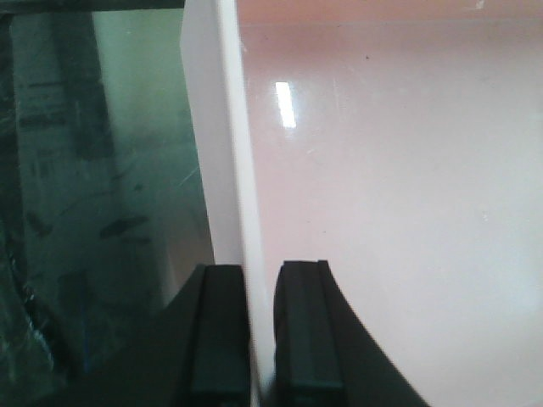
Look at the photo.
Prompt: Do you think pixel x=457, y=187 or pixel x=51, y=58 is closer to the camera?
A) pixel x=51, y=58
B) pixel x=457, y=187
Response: B

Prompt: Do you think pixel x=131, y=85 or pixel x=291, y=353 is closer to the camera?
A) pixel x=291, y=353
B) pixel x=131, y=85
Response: A

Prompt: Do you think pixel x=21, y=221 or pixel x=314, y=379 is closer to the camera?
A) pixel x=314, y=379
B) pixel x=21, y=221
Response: A

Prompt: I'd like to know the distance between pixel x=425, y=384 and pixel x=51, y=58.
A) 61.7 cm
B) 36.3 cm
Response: B

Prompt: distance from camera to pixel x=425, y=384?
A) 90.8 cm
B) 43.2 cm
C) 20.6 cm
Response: C

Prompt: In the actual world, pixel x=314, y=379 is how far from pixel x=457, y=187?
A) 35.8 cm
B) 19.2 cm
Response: B

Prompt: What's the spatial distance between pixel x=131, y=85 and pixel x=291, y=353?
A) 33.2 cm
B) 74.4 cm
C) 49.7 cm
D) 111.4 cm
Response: A

